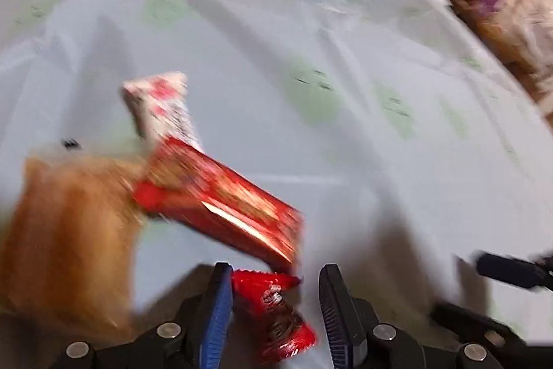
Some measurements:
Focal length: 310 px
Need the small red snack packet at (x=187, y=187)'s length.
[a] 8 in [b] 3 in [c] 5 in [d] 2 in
b
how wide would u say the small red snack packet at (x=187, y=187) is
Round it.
1 in
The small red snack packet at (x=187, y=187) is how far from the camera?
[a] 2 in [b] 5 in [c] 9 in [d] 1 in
b
